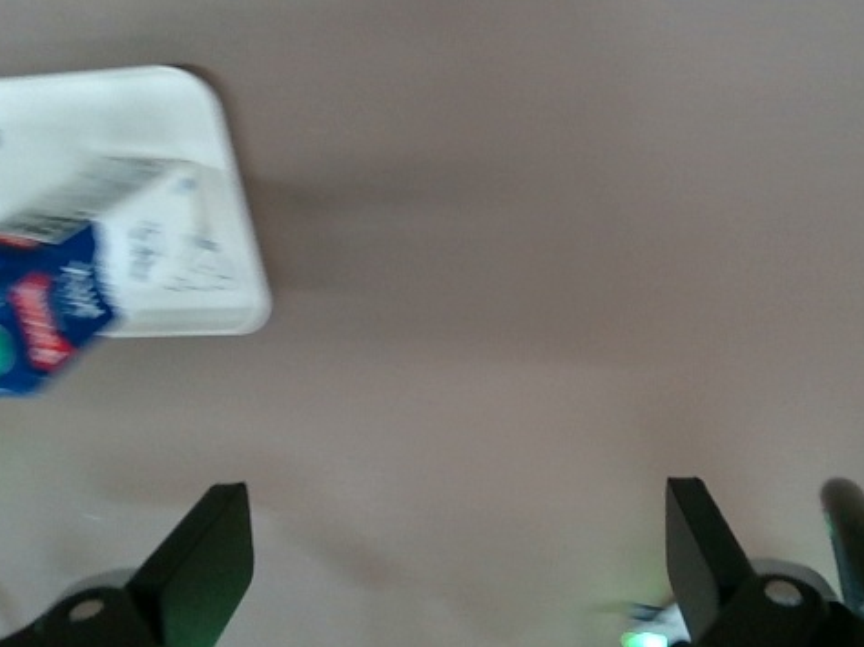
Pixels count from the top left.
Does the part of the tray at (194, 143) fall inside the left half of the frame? Yes.
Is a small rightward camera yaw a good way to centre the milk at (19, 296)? No.
